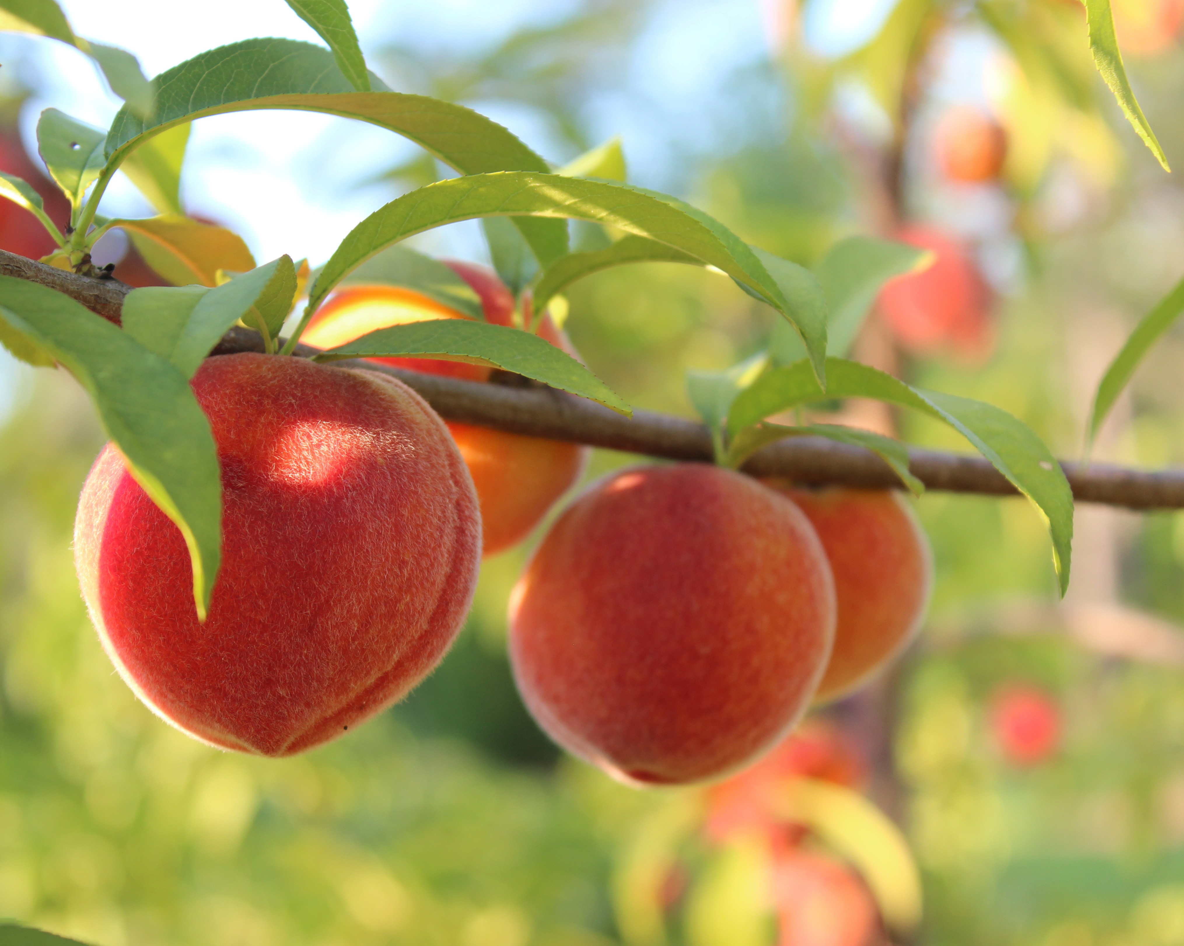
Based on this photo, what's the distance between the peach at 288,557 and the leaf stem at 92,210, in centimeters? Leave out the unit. 7.6
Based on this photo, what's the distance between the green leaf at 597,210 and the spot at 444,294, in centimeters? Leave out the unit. 11.4
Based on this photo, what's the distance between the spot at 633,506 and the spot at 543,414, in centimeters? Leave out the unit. 3.3
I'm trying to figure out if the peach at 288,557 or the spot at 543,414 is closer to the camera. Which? peach at 288,557
